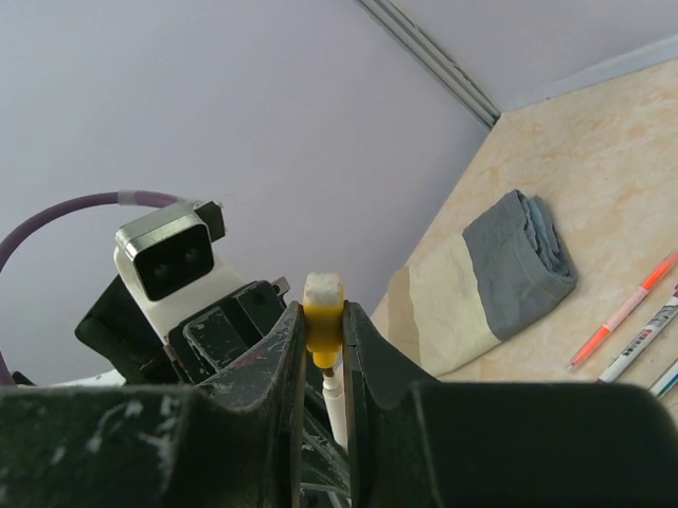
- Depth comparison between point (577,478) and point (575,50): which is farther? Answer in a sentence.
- Point (575,50), it's more distant.
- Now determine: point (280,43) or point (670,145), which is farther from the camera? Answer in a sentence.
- It's point (280,43).
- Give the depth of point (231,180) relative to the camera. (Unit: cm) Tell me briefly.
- 74.9 cm from the camera.
